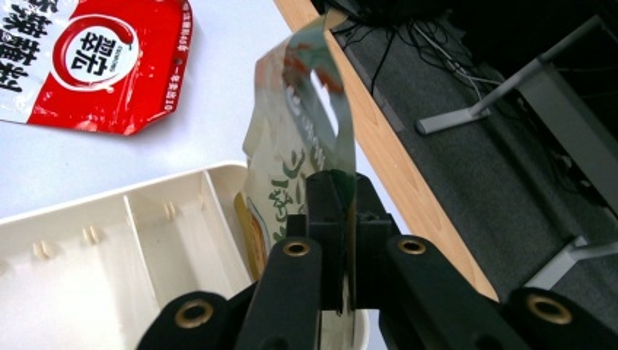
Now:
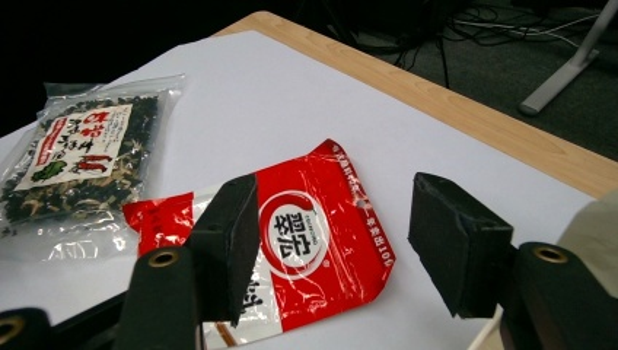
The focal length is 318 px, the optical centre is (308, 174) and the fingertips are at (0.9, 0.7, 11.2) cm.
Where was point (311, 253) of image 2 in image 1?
[102, 76]
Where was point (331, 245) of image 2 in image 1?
[126, 79]
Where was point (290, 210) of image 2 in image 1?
[107, 34]
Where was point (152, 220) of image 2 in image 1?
out of view
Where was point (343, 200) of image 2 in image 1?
[163, 51]
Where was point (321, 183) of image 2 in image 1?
[154, 29]
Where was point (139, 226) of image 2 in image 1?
out of view
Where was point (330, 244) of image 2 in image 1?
[125, 77]
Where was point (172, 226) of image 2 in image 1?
out of view
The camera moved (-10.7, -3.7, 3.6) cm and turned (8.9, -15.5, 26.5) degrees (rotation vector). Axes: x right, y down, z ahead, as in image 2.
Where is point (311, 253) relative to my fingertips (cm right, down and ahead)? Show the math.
In image 1: (102, 76)
Lens distortion: small
With the camera's turn undone = (102, 76) rotated by (-8.9, 15.5, -26.5) degrees = (200, 205)
Parallax in x = 200 - 311 = -111 px
Pixels from centre = 200 - 308 = -108 px
Depth = (focal length * move right - pixels from centre * move ahead) / parallax = (318 * (-10.7) - (-108) * 3.6) / (-111) = (-3402.6 - (-388.8)) / (-111) = -3013.8 / (-111) = 27.2 cm
Right of the camera = (x - centre x) * depth / focal length = (311 - 308) * 27.2 / 318 = 0.3 cm
Down from the camera = (y - centre y) * depth / focal length = (253 - 174) * 27.2 / 318 = 6.8 cm
Offset = (right, down, depth) - fingertips = (0.3, 6.8, 27.2) - (0.9, 0.7, 11.2) = (-0.6, 6.1, 16.0) cm
Between the fingers? no
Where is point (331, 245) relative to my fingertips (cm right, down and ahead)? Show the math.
In image 1: (126, 79)
Lens distortion: small
With the camera's turn undone = (126, 79) rotated by (-8.9, 15.5, -26.5) degrees = (217, 198)
Parallax in x = 217 - 331 = -114 px
Pixels from centre = 217 - 308 = -91 px
Depth = (focal length * move right - pixels from centre * move ahead) / parallax = (318 * (-10.7) - (-91) * 3.6) / (-114) = (-3402.6 - (-327.6)) / (-114) = -3075 / (-114) = 27.0 cm
Right of the camera = (x - centre x) * depth / focal length = (331 - 308) * 27.0 / 318 = 2.0 cm
Down from the camera = (y - centre y) * depth / focal length = (245 - 174) * 27.0 / 318 = 6.0 cm
Offset = (right, down, depth) - fingertips = (2.0, 6.0, 27.0) - (0.9, 0.7, 11.2) = (1.1, 5.3, 15.8) cm
Between the fingers? no
